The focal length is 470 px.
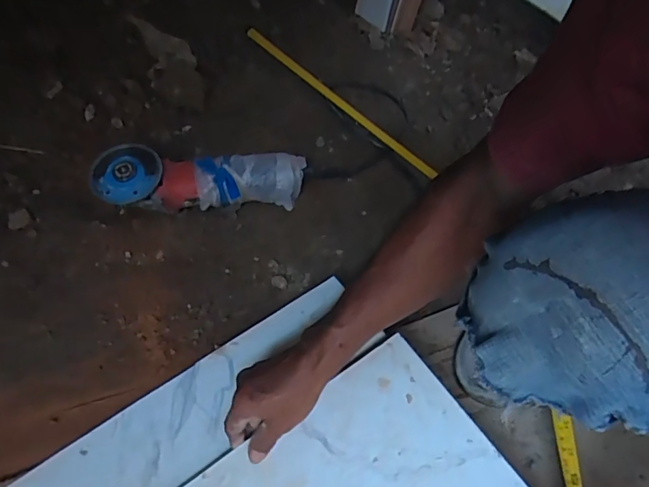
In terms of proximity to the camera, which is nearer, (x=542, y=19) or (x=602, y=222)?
(x=602, y=222)

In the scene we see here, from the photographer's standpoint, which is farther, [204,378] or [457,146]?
[457,146]

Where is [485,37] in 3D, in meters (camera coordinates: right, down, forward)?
(0.313, -0.400, 0.899)

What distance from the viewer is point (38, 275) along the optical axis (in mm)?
638

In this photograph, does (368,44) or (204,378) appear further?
(368,44)

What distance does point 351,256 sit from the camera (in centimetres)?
65.7

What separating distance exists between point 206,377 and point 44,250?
310mm

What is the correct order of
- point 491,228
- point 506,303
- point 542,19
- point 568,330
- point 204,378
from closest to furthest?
point 568,330
point 506,303
point 491,228
point 204,378
point 542,19

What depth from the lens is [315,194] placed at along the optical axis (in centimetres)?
70.0

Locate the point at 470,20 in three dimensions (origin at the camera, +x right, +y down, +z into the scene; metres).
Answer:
(0.287, -0.440, 0.909)

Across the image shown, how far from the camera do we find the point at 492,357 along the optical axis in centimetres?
23.8

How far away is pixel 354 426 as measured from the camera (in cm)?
49.0

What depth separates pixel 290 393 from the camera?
1.453 feet

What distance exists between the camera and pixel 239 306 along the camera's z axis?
625 millimetres

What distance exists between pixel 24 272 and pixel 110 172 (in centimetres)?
18.2

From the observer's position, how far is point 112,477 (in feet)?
1.650

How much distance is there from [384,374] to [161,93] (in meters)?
0.578

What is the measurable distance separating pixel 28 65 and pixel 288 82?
0.444 meters

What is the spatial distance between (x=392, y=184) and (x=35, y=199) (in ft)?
1.741

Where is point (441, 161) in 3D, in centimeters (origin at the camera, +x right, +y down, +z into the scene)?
(19.0, -13.3, 75.6)

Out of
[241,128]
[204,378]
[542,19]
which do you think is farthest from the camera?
[542,19]

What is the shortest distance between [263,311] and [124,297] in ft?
0.601

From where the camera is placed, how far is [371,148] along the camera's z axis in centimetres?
73.4
